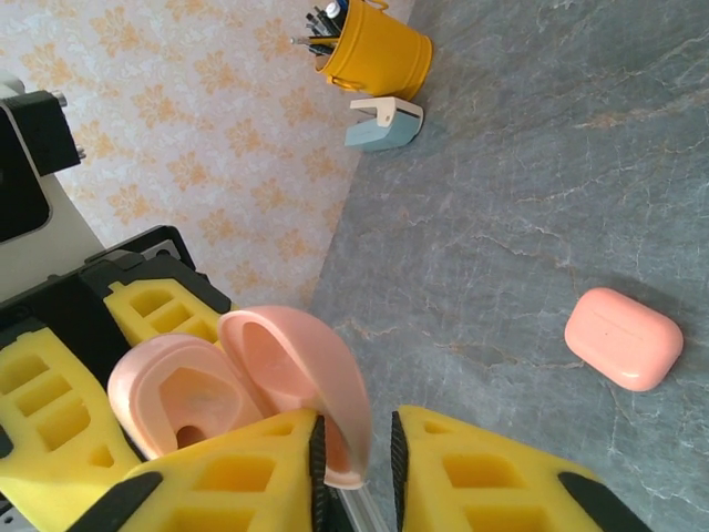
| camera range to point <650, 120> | 10.5in |
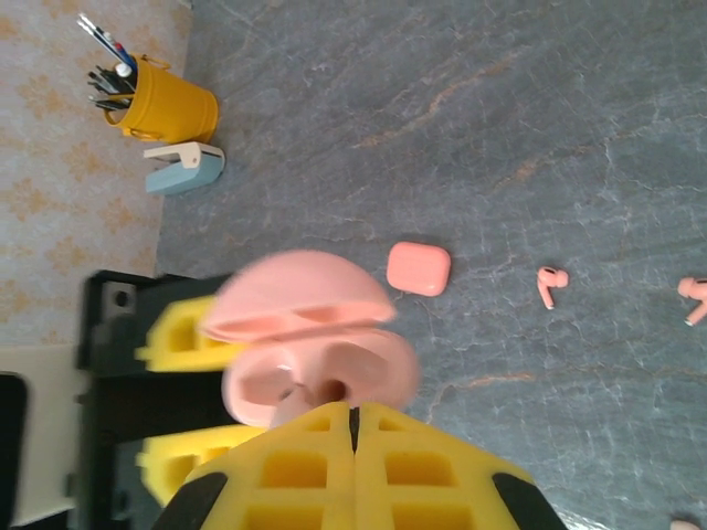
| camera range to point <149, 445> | 4.6in |
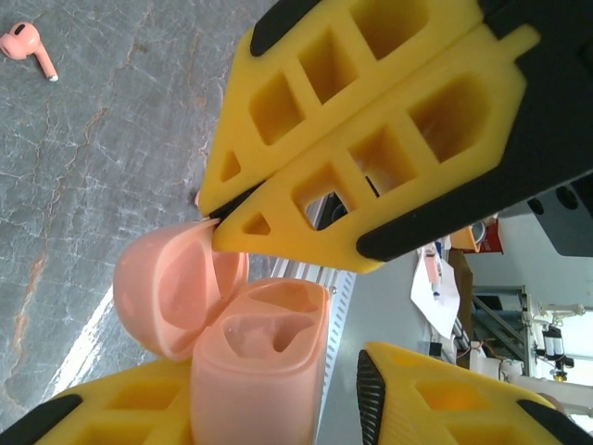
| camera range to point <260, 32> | 2.6in |
